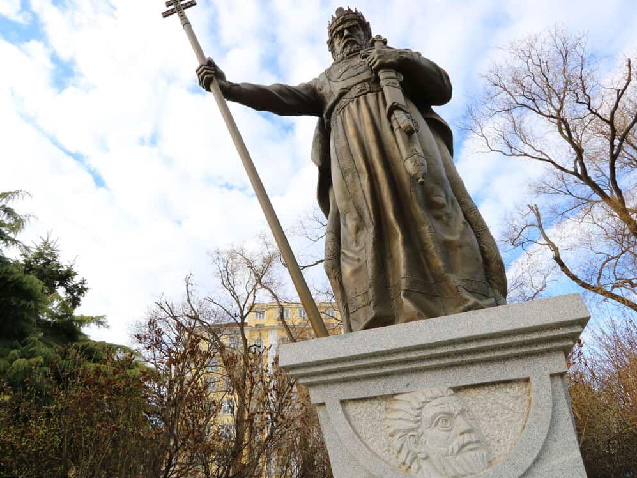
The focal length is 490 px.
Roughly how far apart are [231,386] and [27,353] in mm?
5693

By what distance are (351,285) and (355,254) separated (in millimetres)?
162

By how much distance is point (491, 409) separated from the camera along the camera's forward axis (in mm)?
1640

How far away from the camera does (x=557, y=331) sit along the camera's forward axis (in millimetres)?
1609

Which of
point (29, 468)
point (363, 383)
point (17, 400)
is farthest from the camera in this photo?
point (17, 400)

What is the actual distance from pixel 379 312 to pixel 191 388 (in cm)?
499

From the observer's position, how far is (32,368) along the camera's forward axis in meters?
10.0

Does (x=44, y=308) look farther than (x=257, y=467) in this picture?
Yes

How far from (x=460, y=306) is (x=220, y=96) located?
1846mm

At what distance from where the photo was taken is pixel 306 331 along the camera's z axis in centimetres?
1818

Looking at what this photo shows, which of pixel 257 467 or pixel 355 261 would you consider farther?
pixel 257 467

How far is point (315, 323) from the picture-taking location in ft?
7.58

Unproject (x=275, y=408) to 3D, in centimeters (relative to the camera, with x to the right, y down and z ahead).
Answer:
(-64, 254, 733)

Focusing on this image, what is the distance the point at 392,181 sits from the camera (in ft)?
8.23

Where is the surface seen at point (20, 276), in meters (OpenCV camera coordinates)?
(-7.55, 0.95, 12.12)

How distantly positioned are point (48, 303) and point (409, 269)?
1372 cm

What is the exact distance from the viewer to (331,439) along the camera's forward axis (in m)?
1.76

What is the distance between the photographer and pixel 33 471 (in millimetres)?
7407

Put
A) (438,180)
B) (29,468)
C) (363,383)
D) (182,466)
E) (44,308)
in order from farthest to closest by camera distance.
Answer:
(44,308) > (29,468) > (182,466) > (438,180) > (363,383)

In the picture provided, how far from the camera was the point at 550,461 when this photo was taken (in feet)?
5.04

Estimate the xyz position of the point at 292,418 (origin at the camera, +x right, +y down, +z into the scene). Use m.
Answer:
(-0.40, 2.83, 7.72)

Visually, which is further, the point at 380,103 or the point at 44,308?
the point at 44,308

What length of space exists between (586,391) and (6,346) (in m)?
12.5
